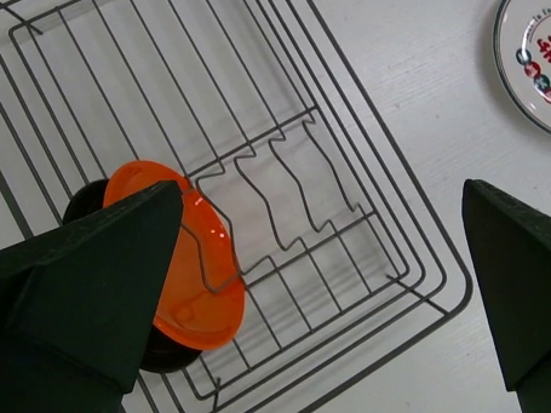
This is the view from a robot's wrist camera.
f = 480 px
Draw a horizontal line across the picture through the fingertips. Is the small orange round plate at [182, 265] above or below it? In the picture, the small orange round plate at [182, 265] is below the fingertips.
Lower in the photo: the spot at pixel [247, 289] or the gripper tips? The spot at pixel [247, 289] is lower in the photo.
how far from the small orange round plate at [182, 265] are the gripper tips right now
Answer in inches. Distance is 8.9 in.
